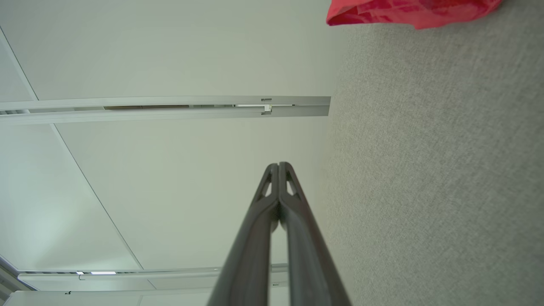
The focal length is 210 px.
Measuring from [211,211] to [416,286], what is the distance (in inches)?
38.19

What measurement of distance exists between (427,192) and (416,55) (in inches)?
4.35

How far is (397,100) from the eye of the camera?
19.2 cm

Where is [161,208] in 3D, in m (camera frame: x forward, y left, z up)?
(1.010, 0.536, -0.280)

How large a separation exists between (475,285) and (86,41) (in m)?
0.946

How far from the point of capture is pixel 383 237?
21.7 centimetres

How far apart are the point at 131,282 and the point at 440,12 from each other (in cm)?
176.8

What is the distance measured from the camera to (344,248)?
314mm

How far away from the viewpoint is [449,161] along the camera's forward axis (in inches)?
5.57

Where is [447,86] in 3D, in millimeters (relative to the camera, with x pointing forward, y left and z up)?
(140, -121, 45)

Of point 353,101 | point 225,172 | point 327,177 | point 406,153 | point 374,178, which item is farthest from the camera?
point 225,172

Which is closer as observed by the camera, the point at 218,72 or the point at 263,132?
the point at 218,72

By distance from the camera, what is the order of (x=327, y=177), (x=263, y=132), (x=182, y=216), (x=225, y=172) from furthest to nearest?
(x=182, y=216)
(x=225, y=172)
(x=263, y=132)
(x=327, y=177)

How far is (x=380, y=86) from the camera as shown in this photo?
0.711ft

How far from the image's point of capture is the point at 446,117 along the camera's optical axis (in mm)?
142

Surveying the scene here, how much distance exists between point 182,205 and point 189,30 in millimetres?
758

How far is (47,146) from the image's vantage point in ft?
2.635

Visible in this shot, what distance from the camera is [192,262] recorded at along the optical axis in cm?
126.9

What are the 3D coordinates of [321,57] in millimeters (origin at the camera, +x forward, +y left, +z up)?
(656, -157, 295)

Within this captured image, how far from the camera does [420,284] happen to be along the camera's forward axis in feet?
0.555

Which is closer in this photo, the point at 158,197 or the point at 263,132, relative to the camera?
the point at 263,132

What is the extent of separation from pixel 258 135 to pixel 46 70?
739 mm

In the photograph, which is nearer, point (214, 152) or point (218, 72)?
point (218, 72)
